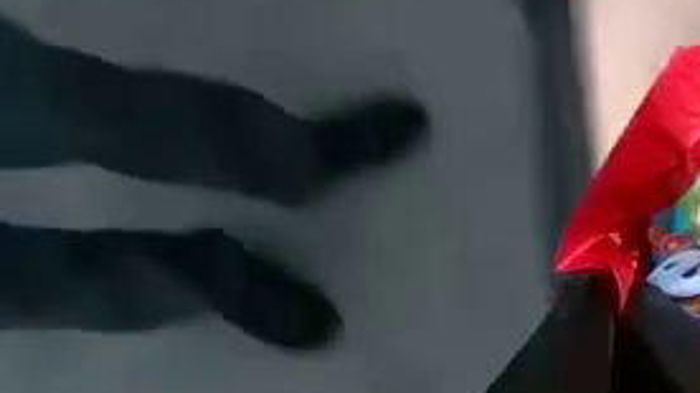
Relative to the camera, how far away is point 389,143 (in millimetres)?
1290

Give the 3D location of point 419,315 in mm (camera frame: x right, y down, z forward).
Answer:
(106, 175, 1225)

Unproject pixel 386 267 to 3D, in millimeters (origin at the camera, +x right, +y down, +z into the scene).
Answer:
(60, 106, 1261)

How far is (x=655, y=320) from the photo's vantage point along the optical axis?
0.087 metres

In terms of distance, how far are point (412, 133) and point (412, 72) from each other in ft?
0.317

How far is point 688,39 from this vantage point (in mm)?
257

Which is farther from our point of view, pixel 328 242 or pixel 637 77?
pixel 328 242

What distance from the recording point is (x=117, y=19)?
1.596 metres

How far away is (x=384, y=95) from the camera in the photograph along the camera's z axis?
1307 millimetres

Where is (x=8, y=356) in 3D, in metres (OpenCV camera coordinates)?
(-0.565, 0.272, 1.582)

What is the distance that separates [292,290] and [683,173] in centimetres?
122.1

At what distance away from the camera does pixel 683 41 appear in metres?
0.258

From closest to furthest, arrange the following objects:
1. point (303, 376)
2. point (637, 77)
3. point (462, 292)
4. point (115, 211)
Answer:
1. point (637, 77)
2. point (462, 292)
3. point (303, 376)
4. point (115, 211)

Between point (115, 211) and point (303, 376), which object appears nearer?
point (303, 376)

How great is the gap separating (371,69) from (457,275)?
357 millimetres

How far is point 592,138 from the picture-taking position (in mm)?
270

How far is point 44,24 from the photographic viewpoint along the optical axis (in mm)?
1679

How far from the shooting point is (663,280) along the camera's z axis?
103mm

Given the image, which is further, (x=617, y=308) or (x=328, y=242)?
(x=328, y=242)

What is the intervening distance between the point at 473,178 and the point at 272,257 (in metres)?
0.350

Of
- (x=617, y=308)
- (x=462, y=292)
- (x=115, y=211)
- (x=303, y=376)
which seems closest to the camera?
(x=617, y=308)

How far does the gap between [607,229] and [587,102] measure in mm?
180

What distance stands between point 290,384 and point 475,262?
34.2cm
